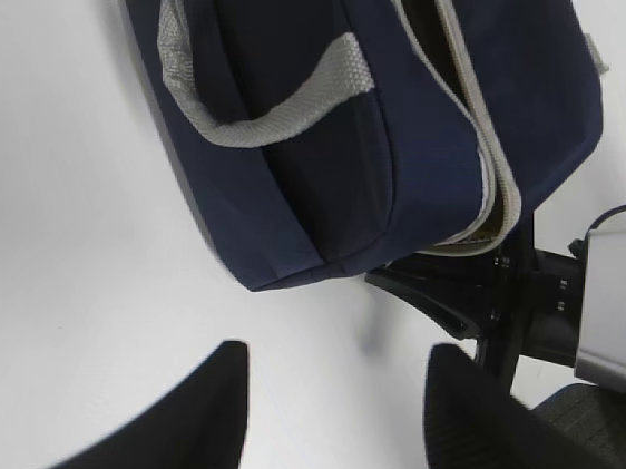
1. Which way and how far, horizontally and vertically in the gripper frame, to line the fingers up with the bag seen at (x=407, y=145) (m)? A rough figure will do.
0.02 metres to the right, 0.04 metres up
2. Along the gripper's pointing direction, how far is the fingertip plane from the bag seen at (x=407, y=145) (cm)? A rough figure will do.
~9 centimetres
